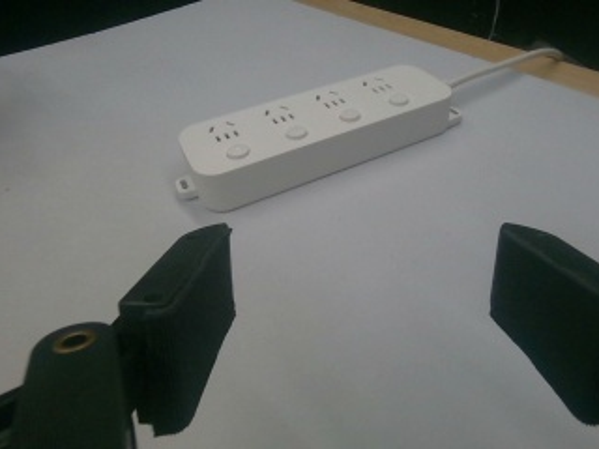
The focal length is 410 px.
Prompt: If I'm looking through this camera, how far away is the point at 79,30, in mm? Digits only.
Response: 586

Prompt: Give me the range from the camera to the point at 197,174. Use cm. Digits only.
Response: 25.6

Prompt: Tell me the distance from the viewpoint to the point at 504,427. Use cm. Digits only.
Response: 16.6

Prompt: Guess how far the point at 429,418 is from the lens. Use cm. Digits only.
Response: 17.2

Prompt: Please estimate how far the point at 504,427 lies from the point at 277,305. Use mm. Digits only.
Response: 118

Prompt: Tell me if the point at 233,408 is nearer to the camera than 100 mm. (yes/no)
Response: no

